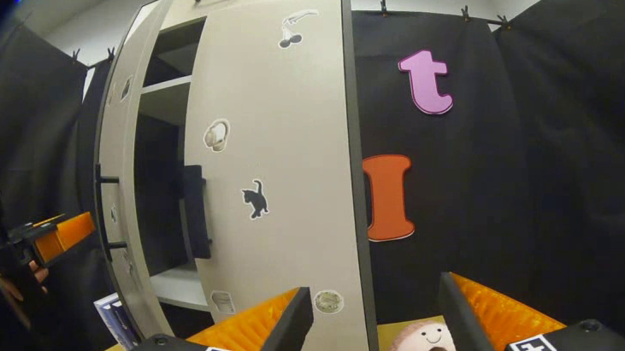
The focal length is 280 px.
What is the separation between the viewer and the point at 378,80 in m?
0.912

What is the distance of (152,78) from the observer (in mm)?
584

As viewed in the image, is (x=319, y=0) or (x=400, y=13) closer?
(x=319, y=0)

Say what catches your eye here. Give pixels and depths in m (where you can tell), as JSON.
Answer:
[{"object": "pink plush toy", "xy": [421, 348], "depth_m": 0.582}, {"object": "ajar door", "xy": [116, 153]}]

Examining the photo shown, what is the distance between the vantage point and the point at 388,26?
919 millimetres

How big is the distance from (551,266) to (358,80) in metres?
1.062

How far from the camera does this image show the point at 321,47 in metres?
0.387

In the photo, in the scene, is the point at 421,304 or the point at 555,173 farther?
the point at 421,304

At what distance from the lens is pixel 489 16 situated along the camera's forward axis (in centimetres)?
86.8

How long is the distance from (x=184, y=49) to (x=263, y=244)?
1.861 ft

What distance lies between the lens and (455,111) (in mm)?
864

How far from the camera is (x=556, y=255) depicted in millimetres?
621

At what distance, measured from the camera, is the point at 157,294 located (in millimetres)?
481

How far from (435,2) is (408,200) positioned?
152.5 centimetres

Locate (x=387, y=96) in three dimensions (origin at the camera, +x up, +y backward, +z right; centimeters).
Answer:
(32.3, -90.4, 26.0)

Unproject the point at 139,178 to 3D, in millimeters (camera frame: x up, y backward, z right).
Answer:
(-11, -580, -435)

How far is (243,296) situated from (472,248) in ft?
2.700

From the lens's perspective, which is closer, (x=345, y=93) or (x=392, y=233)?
(x=345, y=93)
